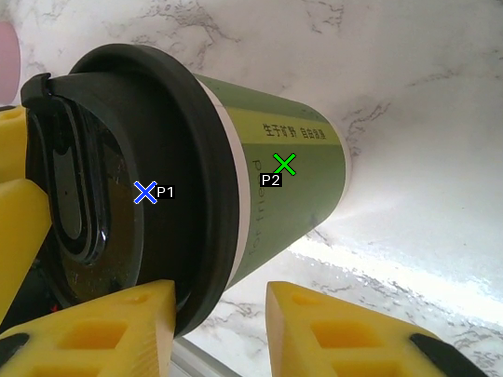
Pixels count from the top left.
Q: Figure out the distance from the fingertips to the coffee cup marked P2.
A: The gap is 4.5 cm.
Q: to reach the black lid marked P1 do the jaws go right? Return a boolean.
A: false
